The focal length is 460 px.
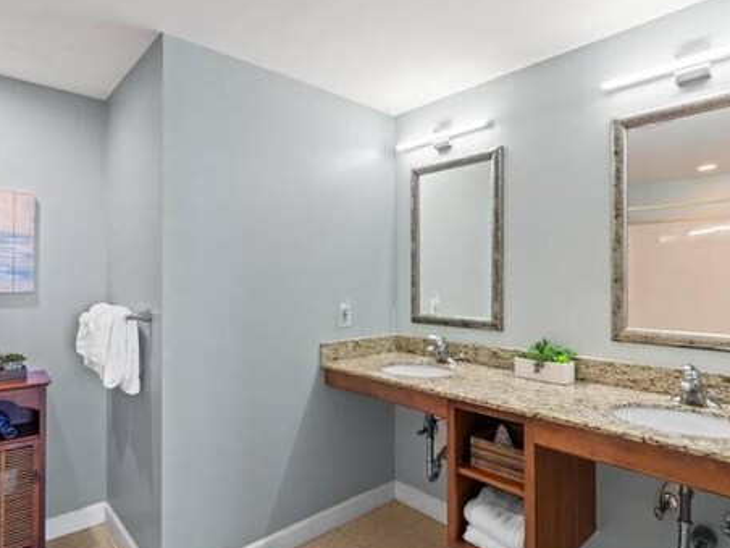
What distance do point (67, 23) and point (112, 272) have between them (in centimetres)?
116

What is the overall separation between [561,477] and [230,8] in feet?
7.04

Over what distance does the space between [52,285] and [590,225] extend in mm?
2660

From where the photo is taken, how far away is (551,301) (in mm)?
2018

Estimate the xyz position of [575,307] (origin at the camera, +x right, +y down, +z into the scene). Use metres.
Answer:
(0.92, 0.15, 1.93)

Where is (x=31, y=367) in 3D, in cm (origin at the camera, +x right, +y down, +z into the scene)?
(-168, 48, 243)

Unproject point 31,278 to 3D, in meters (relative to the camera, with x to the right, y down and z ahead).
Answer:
(-1.66, 0.03, 2.43)

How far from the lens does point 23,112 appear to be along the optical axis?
8.00ft

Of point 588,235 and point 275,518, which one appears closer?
point 588,235

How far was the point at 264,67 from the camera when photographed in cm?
224

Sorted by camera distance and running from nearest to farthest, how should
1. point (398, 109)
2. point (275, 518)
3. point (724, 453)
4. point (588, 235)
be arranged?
point (724, 453) → point (588, 235) → point (275, 518) → point (398, 109)

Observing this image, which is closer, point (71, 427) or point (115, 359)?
point (115, 359)

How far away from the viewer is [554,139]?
6.63ft

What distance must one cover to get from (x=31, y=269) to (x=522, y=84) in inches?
102

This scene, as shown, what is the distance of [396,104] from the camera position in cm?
267

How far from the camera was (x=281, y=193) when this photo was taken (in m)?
2.30

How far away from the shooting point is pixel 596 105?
1875mm

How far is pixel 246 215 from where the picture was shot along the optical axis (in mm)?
2172

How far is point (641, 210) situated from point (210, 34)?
1.89 metres

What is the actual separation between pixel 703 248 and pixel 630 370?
531 millimetres

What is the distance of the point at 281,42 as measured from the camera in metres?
2.02

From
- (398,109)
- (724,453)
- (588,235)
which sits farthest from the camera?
(398,109)

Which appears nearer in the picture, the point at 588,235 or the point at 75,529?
the point at 588,235
